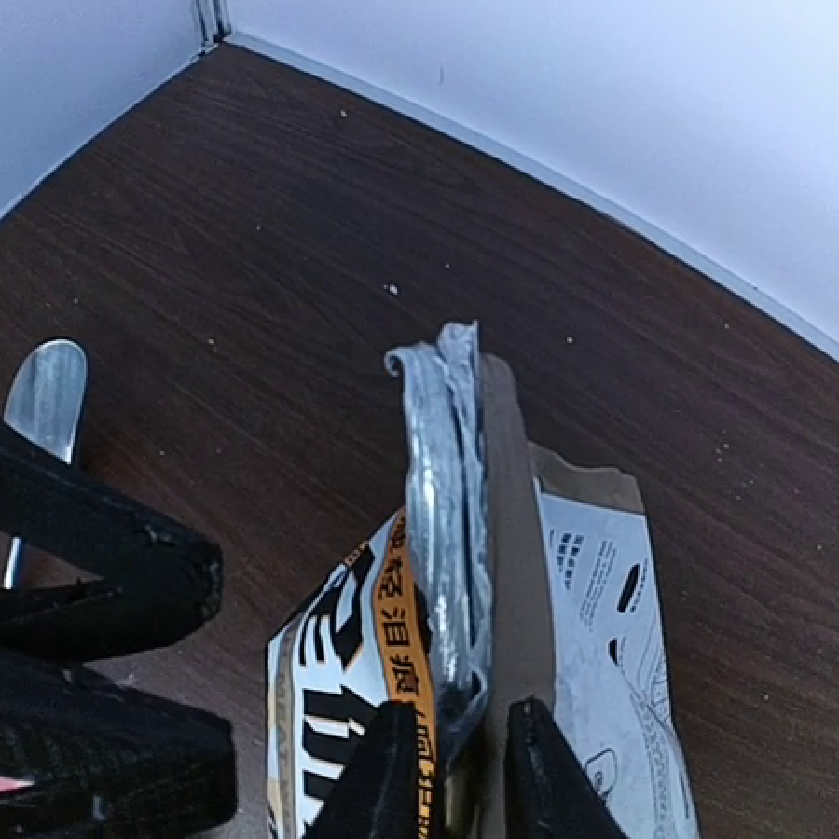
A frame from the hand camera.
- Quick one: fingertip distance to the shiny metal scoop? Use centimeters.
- 37.2 cm
